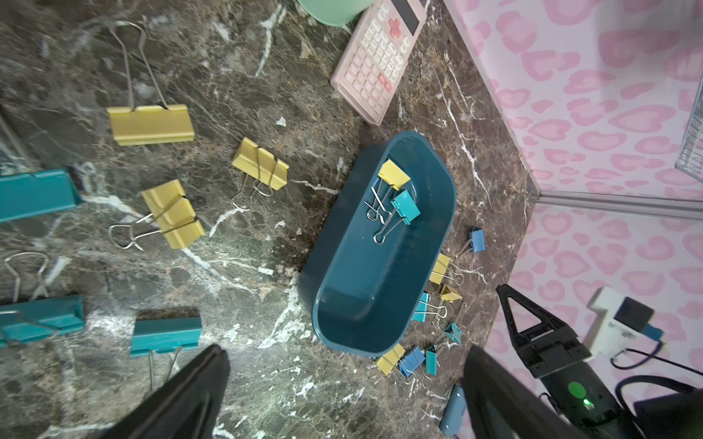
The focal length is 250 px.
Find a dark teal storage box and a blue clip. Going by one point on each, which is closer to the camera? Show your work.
Dark teal storage box: at (362, 282), depth ≈ 35.7 cm
Blue clip: at (159, 336), depth ≈ 20.8 cm
Comparison: 20.8 < 35.7
Answer: blue clip
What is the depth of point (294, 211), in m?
0.280
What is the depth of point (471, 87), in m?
0.435
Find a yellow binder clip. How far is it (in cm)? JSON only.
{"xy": [145, 124], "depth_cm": 18.6}
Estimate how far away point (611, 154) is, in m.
0.532
